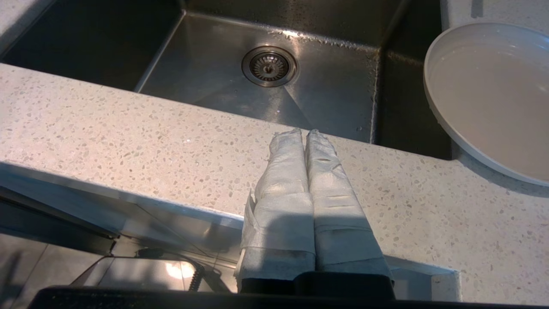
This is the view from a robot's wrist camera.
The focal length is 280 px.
1. Estimate how far from the lens the counter at column 128, row 141 is. [metres]
0.251 meters.
2. What's the camera depth reading for pixel column 212, row 52 in metres?
0.608 meters.
3. What's the camera depth reading for pixel column 479, row 55 in metres?
0.313 meters.
4. Determine whether pixel column 475, row 249 is positioned at a distance of less than 0.41 meters from the camera. Yes or no?
Yes.
5. Between pixel column 479, row 55 and the counter at column 128, row 141, how far is it in metres?
0.386 meters.
6. how far away is pixel column 32, row 84 from the camera in this shot
[metres]
0.278 meters.
